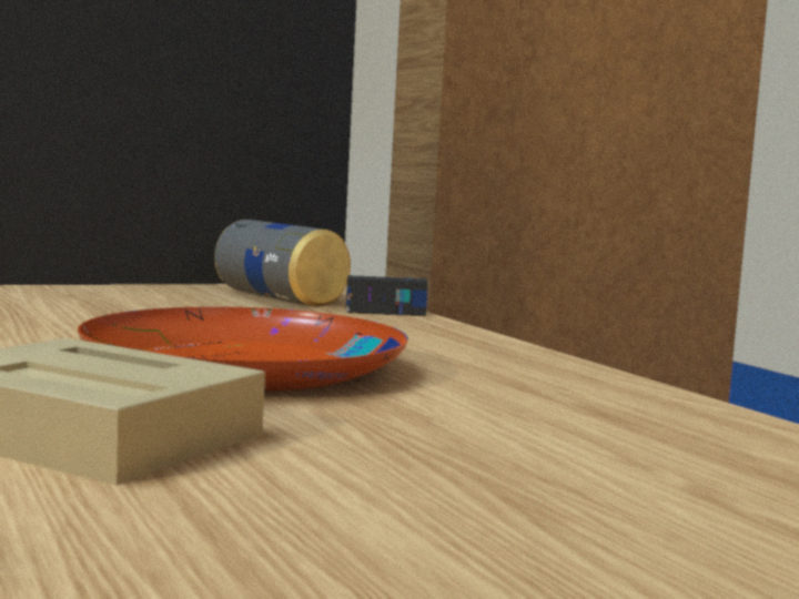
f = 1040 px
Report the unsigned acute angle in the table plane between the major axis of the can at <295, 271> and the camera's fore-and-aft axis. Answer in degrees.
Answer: 42
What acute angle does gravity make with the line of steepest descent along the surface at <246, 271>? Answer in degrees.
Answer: 15
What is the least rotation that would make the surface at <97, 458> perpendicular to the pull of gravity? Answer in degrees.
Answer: 90
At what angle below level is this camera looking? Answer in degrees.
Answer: 7
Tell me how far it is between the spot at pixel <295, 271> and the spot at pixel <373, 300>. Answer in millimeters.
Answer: 68
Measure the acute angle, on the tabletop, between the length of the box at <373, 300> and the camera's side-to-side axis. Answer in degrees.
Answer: 5
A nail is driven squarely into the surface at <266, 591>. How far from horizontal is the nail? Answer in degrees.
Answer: 90
